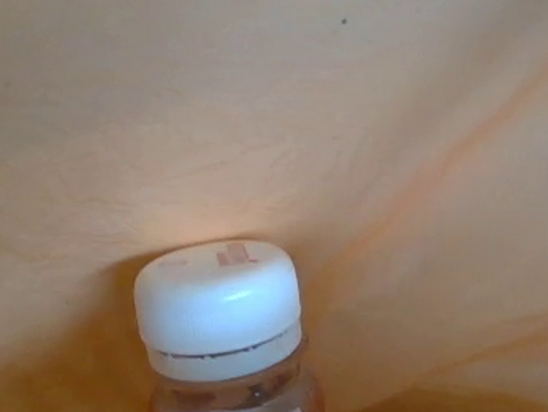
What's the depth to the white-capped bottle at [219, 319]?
around 9.6 centimeters
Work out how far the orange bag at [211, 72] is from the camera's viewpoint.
around 8.7 centimeters
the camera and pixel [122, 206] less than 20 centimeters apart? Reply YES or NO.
YES
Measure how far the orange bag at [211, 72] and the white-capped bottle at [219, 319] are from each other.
around 3.7 centimeters
